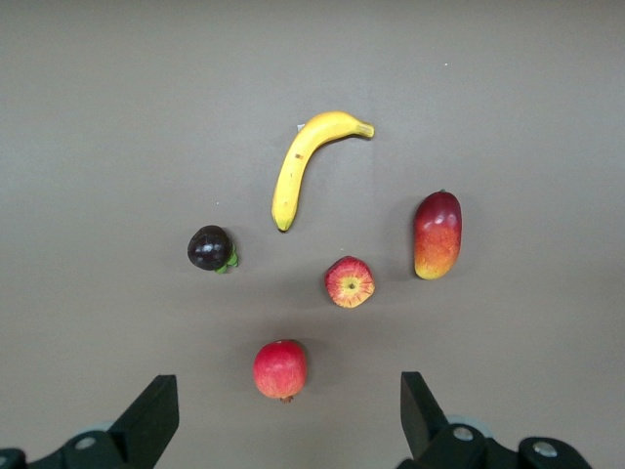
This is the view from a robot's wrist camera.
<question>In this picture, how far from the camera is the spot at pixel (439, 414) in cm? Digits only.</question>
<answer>11.6</answer>
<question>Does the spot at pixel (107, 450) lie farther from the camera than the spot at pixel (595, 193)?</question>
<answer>Nope.</answer>
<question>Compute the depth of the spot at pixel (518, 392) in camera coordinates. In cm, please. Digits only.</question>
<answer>57.3</answer>
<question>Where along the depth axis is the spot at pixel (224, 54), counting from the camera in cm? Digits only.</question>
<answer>52.6</answer>
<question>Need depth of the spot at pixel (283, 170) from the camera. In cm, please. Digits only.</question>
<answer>51.0</answer>
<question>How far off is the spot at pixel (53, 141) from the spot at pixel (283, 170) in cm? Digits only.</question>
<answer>34.3</answer>
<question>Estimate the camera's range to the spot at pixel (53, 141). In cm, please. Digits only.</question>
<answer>54.4</answer>
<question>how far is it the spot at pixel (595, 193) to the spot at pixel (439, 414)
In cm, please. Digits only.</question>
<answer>56.9</answer>
